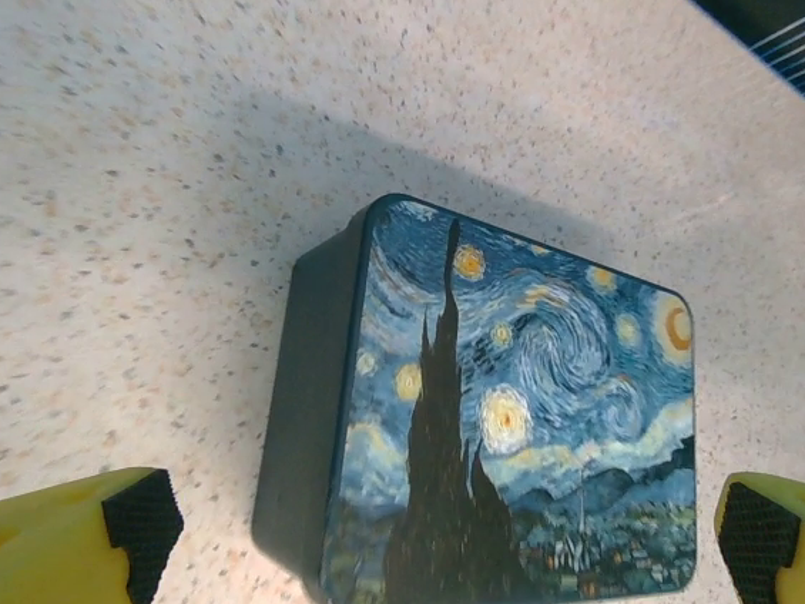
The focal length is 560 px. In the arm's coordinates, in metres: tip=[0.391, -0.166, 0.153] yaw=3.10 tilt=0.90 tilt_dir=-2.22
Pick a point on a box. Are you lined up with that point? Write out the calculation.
Box: at (480, 446)
Going straight down, the gripper lands at: (221, 455)
Error right in the picture ≈ 0.063 m
Error up in the picture ≈ 0.005 m
Picture right, in the arm's axes = (cos(yaw), sin(yaw)) = (cos(3.10), sin(3.10)) = (-0.999, 0.042)
Picture up, in the arm's axes = (-sin(yaw), cos(yaw)) = (-0.042, -0.999)
Move = error right × picture right + error up × picture up = 0.063 × (-0.999, 0.042) + 0.005 × (-0.042, -0.999) = (-0.063, -0.002) m
Goal = tip + move = (0.391, -0.166) + (-0.063, -0.002) = (0.328, -0.168) m
Length of the move = √((-0.063)² + (-0.002)²) = 0.063 m
Lined up (within 0.02 m)? 0.063 ≥ 0.02, so no
